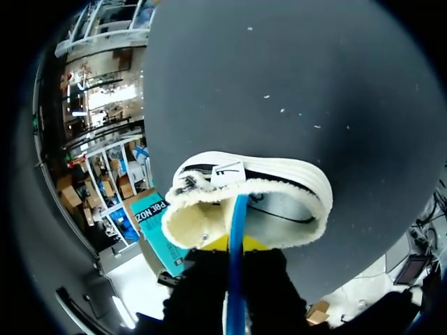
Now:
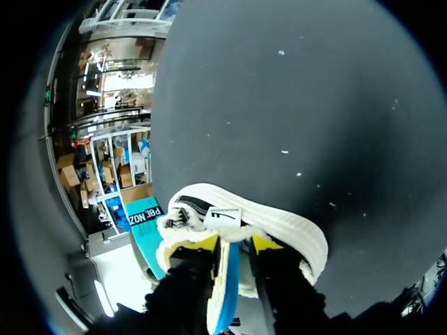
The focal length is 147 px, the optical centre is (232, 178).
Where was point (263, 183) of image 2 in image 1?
[254, 129]
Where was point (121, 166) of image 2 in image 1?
[119, 178]
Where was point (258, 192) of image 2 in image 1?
[251, 139]
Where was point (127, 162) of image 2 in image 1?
[125, 173]
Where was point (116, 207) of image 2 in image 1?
[122, 219]
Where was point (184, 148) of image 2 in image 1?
[180, 128]
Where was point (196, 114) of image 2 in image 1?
[188, 94]
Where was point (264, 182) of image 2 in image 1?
[255, 128]
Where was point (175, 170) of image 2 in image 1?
[175, 153]
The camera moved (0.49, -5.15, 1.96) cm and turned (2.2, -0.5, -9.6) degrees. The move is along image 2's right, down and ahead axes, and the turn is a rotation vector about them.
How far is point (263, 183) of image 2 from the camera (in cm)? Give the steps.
Same point in image 1: (254, 129)
Lens distortion: small
Corrected for the turn = (254, 129) rotated by (-2.2, 0.5, 9.6) degrees = (262, 139)
Shift in y = 139 - 183 = -44 px
Pixels from centre = 139 - 178 = -39 px
Depth = (focal length * move down - pixels from centre * move ahead) / shift = (147 * (-5.15) - (-39) * 1.96) / (-44) = (-757.05 - (-76.44)) / (-44) = -680.61 / (-44) = 15.5 cm
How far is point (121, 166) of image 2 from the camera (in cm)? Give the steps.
Same point in image 1: (119, 178)
Lens distortion: too large to triangulate
Depth by eye ≈ 224.3 cm
